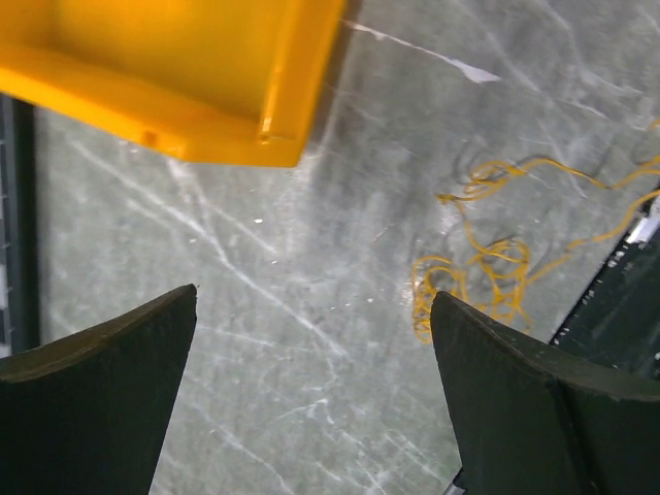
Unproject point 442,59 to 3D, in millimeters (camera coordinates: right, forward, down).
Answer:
(60, 212, -101)

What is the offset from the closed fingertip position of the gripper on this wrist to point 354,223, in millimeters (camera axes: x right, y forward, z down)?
(22, 102, -34)

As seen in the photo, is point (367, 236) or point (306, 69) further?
point (367, 236)

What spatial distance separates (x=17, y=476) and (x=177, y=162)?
0.213 m

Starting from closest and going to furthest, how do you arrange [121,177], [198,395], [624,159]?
[624,159]
[121,177]
[198,395]

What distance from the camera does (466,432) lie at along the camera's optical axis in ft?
0.356

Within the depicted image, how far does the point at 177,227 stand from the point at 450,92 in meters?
0.189

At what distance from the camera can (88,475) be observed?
0.084m

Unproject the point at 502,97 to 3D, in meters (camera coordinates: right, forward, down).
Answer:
(0.093, 0.214, -0.082)

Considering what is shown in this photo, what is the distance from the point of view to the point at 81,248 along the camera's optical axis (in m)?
0.289

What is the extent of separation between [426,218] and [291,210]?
0.083 meters

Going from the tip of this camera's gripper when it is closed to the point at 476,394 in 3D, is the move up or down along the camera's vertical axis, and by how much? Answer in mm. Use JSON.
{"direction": "down", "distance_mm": 19}

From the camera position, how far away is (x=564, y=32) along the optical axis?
0.199 meters

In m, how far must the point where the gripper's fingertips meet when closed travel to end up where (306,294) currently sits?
0.126

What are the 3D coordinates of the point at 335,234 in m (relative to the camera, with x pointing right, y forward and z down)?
(0.004, 0.256, -0.010)

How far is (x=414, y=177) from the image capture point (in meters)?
0.236

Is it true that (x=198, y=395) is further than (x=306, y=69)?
Yes

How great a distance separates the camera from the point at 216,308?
29.0cm

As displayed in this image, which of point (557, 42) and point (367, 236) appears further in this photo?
point (367, 236)

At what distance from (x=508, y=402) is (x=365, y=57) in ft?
0.628

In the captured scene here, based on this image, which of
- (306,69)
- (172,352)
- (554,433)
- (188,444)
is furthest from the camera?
(188,444)

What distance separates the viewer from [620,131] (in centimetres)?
21.1

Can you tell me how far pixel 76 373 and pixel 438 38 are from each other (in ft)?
0.707

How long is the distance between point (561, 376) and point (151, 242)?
266 millimetres

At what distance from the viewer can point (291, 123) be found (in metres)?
0.200

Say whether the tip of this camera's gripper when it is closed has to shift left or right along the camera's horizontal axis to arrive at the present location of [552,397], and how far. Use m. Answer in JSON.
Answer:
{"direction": "right", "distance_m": 0.044}

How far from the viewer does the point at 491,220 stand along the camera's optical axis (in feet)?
0.781
